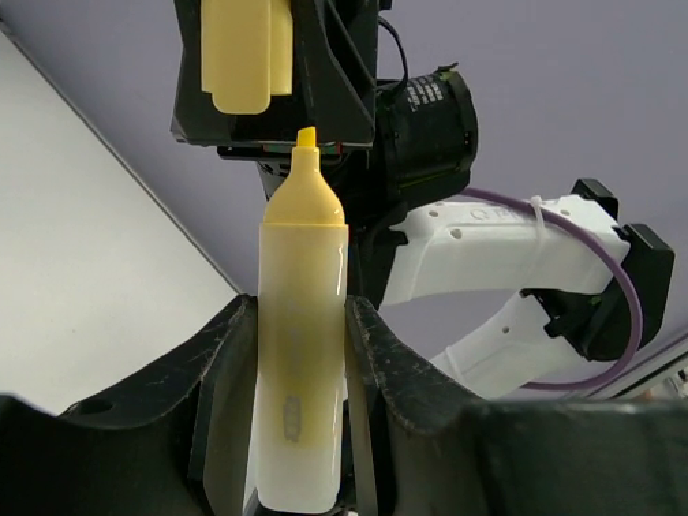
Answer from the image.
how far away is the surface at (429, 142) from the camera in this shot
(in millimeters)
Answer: 300
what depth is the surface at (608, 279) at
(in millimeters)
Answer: 393
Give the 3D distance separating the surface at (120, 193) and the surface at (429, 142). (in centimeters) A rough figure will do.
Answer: 54
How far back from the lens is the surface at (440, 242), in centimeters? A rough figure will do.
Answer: 35
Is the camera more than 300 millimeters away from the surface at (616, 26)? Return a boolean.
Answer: true
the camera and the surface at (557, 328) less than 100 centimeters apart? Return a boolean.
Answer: true
